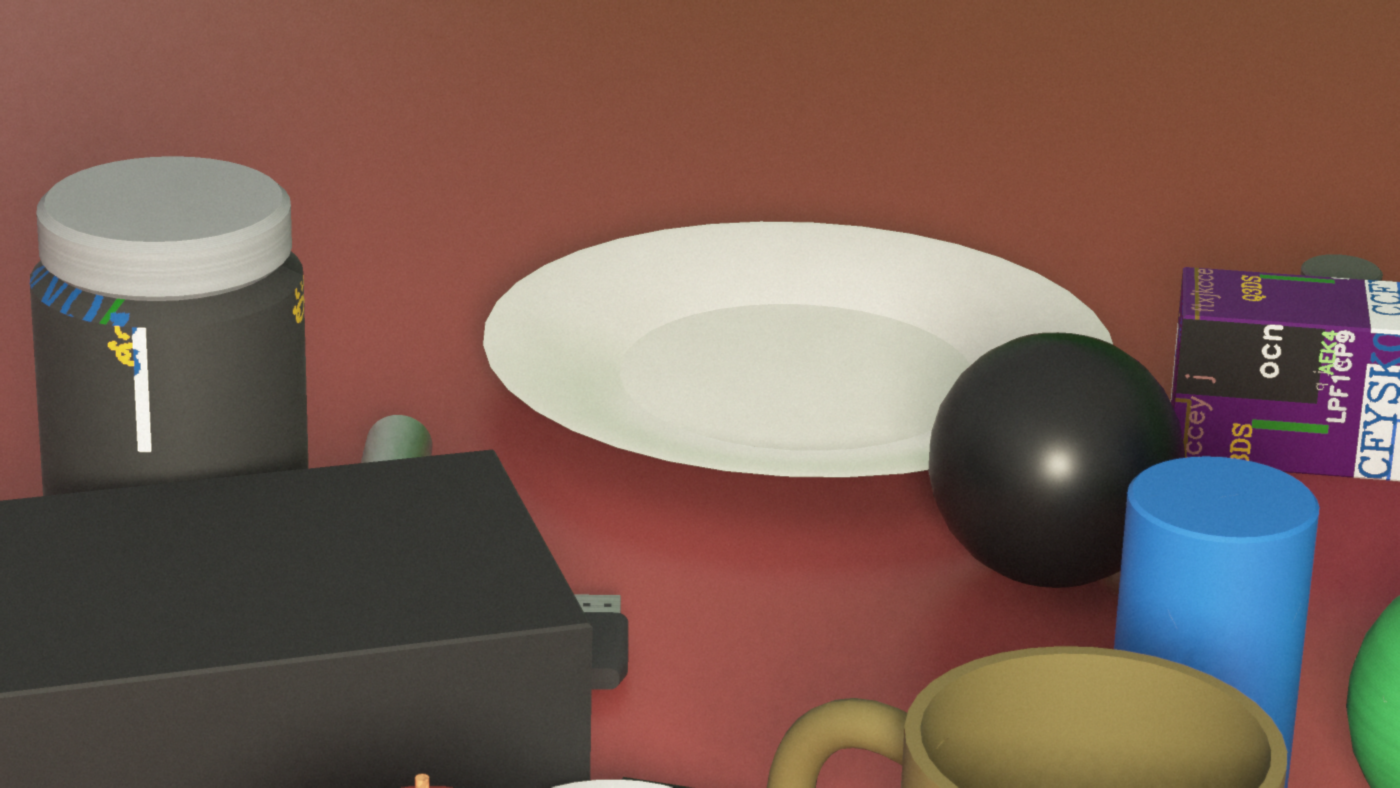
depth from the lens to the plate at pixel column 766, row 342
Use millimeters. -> approx. 1005 mm
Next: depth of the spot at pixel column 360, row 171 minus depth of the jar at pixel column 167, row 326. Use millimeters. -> approx. 347 mm
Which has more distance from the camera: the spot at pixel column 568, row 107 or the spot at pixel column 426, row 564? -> the spot at pixel column 568, row 107
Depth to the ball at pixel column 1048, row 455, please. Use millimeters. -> approx. 836 mm
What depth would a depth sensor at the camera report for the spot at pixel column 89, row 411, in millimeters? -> approx. 804 mm
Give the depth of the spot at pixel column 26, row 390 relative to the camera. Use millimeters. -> approx. 970 mm
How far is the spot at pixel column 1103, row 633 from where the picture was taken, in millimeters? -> approx. 853 mm
